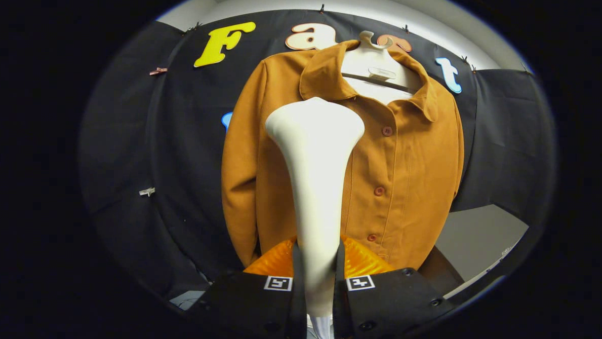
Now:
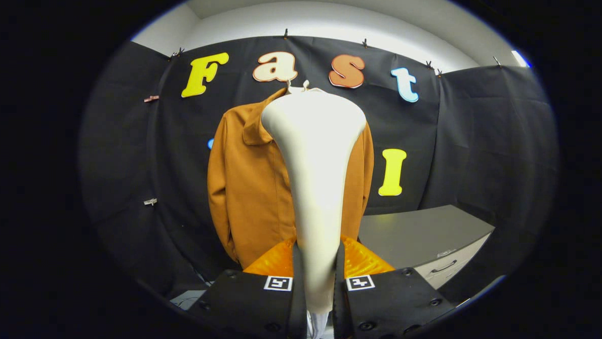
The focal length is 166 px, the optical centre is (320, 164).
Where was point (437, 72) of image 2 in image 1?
[472, 68]
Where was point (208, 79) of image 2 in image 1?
[228, 47]
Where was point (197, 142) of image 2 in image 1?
[209, 117]
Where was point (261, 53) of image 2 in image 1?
[295, 23]
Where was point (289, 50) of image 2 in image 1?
[328, 23]
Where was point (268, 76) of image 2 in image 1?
[305, 45]
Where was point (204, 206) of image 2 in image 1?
[212, 197]
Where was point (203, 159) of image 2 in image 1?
[215, 137]
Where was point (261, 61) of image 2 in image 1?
[295, 30]
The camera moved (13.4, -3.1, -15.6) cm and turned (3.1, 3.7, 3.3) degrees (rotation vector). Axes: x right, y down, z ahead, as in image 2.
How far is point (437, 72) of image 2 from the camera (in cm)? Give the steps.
In image 1: (472, 68)
Lens distortion: too large to triangulate
Depth by eye ≈ 86.8 cm
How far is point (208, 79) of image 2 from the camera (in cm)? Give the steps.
In image 1: (228, 47)
Lens distortion: too large to triangulate
Depth by eye ≈ 62.7 cm
